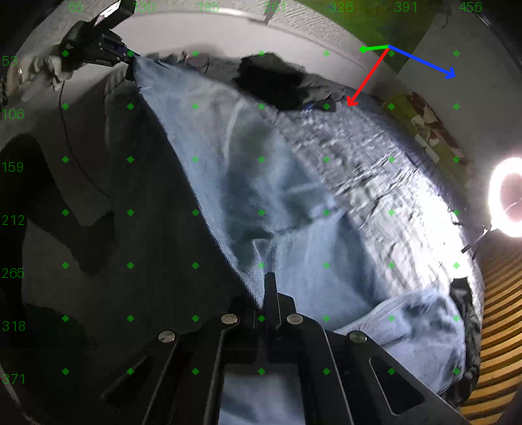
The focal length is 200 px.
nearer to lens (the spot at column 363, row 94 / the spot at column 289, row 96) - the spot at column 289, row 96
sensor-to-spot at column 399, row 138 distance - 776 mm
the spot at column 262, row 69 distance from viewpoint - 373 mm
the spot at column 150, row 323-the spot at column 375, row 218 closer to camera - the spot at column 150, row 323
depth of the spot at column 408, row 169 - 529 mm
